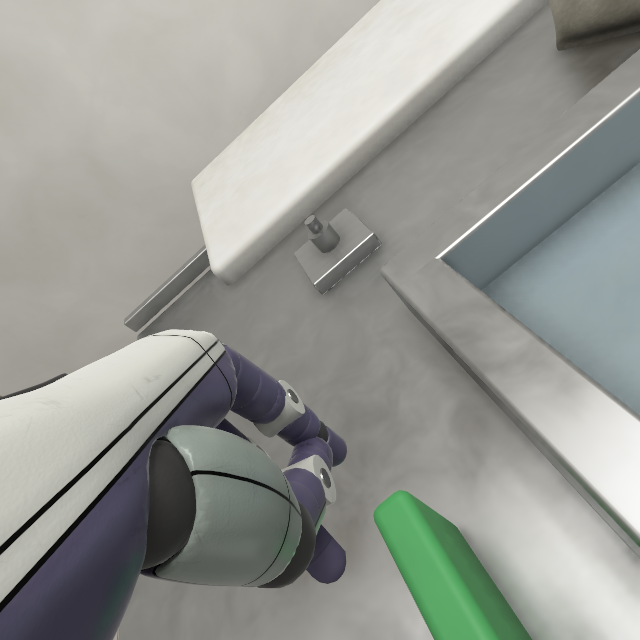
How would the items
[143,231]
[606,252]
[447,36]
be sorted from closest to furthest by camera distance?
[606,252] < [447,36] < [143,231]

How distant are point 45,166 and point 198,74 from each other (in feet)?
1.99

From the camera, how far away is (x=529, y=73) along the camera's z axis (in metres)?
0.62

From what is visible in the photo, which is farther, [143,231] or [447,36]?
[143,231]

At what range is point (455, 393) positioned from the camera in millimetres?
394

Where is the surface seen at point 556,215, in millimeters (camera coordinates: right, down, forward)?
(228, -101, 415)

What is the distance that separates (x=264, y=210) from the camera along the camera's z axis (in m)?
0.78

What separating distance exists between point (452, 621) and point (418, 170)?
577mm

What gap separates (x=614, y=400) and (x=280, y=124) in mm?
977

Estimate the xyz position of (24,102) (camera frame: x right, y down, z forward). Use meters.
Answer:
(-0.932, -0.686, 1.360)

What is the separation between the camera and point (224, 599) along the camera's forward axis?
1.361ft

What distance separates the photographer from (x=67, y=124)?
1424mm

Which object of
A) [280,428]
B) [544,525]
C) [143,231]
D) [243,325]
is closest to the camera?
[280,428]

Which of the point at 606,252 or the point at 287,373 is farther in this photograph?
the point at 287,373

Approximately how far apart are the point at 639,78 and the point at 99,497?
1.653ft

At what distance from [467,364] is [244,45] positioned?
1.53m

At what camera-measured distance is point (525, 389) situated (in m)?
0.28

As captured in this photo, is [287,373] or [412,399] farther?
[287,373]

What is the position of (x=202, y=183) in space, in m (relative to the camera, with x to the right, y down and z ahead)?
(-0.313, -0.363, 1.148)

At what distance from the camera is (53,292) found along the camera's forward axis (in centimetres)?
169.6

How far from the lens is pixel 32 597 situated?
48 millimetres

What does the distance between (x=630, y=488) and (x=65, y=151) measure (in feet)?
5.70

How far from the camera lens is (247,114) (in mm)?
1573
